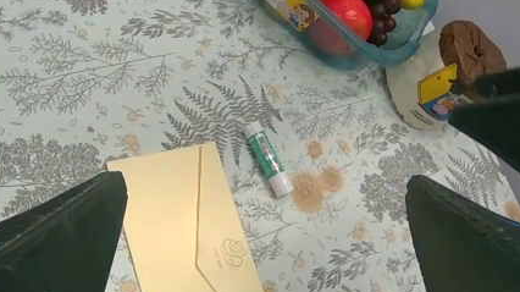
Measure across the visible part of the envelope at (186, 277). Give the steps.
True size: about 10.7 cm
Edge pixels: (141, 290), (252, 259)
Apparent size = sqrt((252 - 141)^2 + (290 - 259)^2) = 115 px
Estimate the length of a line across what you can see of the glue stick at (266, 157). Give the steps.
True size: about 8.4 cm
Edge pixels: (249, 123), (286, 195)
Apparent size = sqrt((286 - 249)^2 + (195 - 123)^2) = 81 px
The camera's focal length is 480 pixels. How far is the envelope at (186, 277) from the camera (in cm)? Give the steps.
Distance = focal length * true size / apparent size = 480 * 10.7 / 115 = 44.7 cm
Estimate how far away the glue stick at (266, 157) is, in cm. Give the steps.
Distance = focal length * true size / apparent size = 480 * 8.4 / 81 = 49.8 cm
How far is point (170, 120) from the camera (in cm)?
47.5
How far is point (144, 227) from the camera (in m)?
0.420
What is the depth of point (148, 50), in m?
0.495
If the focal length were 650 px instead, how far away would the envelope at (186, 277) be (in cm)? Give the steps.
Distance = focal length * true size / apparent size = 650 * 10.7 / 115 = 60.5 cm
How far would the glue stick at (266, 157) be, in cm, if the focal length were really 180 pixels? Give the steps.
Distance = focal length * true size / apparent size = 180 * 8.4 / 81 = 18.7 cm
